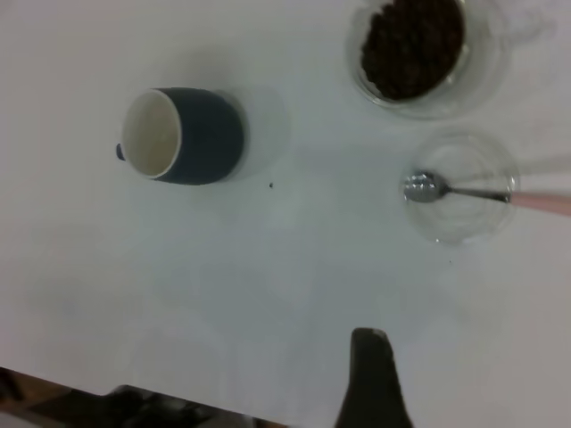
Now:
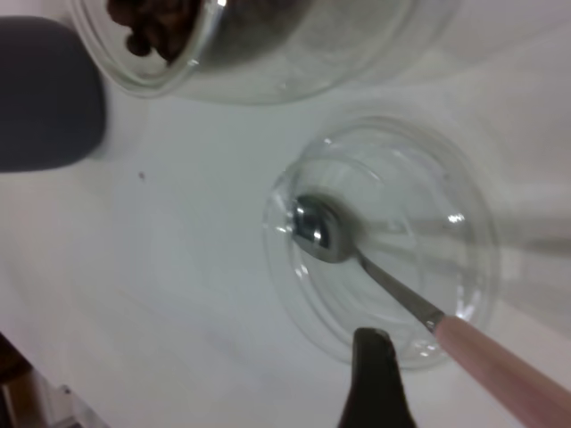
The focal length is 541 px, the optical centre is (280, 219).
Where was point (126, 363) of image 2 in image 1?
[223, 332]
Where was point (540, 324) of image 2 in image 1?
[545, 205]
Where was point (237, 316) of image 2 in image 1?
[353, 257]
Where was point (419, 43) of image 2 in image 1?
[484, 94]
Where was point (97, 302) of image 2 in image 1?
[195, 292]
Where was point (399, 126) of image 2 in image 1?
[473, 130]
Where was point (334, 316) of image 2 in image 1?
[430, 234]
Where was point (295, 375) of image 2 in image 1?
[399, 280]
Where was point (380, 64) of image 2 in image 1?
[463, 104]
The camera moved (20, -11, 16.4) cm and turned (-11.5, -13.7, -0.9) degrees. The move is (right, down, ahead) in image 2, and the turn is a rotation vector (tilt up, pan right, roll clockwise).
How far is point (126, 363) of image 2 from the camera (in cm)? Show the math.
In image 1: (223, 332)
Lens distortion: small
Corrected for the turn = (223, 332) rotated by (11.5, 13.7, 0.9) degrees = (352, 222)
Shift in x = 352 - 126 = 226 px
Pixels from centre = 352 - 280 = 72 px
Depth = (focal length × move right - pixels from centre × move ahead) / shift = (541 × 20 - 72 × 16.4) / 226 = (10820 - 1180.8) / 226 = 9639.2 / 226 = 42.7 cm
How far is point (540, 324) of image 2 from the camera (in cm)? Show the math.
In image 1: (545, 205)
Lens distortion: small
Corrected for the turn = (545, 205) rotated by (11.5, 13.7, 0.9) degrees = (743, 88)
Shift in y = 88 - 324 = -236 px
Pixels from centre = 88 - 219 = -131 px
Depth = (focal length × move down - pixels from centre × move ahead) / shift = (541 × (-11) - (-131) × 16.4) / (-236) = (-5951 - (-2148.4)) / (-236) = -3802.6 / (-236) = 16.1 cm
